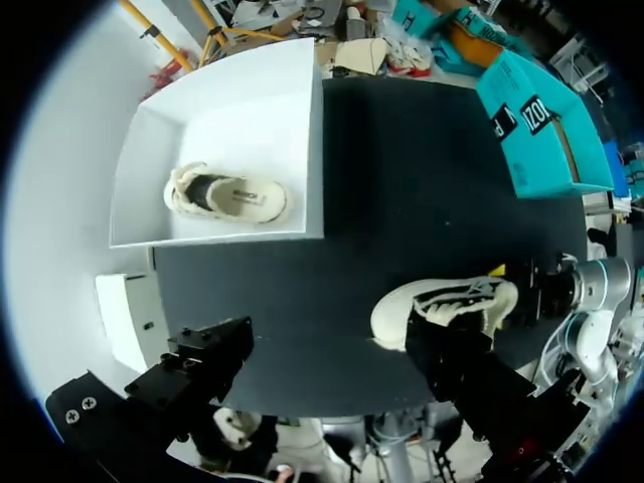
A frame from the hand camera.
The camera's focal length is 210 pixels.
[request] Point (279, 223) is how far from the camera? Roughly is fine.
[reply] approx. 13 in
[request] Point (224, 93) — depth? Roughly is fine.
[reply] approx. 12 in
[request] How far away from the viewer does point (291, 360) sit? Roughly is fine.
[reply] approx. 13 in
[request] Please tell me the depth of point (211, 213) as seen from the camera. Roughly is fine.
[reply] approx. 11 in
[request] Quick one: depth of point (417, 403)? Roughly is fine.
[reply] approx. 13 in
